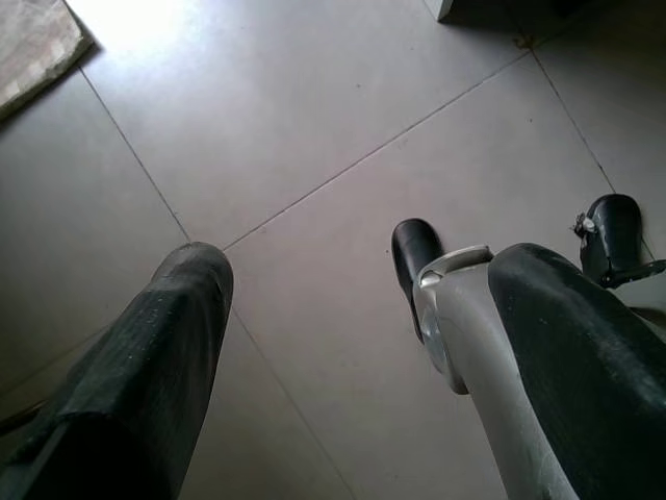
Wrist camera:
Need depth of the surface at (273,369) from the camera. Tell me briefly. Roughly 69 cm from the viewpoint.
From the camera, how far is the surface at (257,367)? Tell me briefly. Close to 69 cm.
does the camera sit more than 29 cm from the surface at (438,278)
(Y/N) Y.
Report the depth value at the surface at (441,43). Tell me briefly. I'd say 60 cm.
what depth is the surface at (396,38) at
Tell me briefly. It's about 60 cm away.
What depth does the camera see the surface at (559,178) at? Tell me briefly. Close to 60 cm.
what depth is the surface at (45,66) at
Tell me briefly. Close to 66 cm.
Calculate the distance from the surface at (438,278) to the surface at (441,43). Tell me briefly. Approximately 37 cm.
